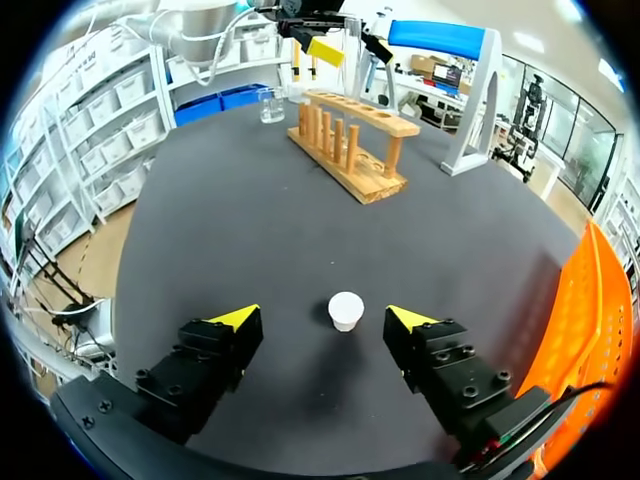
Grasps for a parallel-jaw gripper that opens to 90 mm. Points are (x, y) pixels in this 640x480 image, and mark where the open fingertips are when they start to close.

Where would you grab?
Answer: [[313, 311], [374, 323]]

